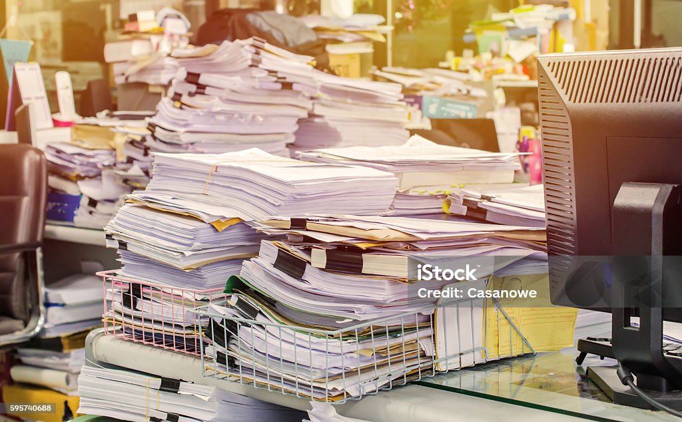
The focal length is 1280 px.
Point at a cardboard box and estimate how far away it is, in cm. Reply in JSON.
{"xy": [447, 108], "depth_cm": 363.8}
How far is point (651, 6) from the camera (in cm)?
458.6
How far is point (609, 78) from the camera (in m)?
1.383
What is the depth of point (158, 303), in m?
1.696
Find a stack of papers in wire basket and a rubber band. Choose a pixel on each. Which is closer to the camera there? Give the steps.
Stack of papers in wire basket: at (334, 347), depth ≈ 142.5 cm
Rubber band: at (234, 161), depth ≈ 172.8 cm
Compare the depths: 142.5 < 172.8
Closer: stack of papers in wire basket
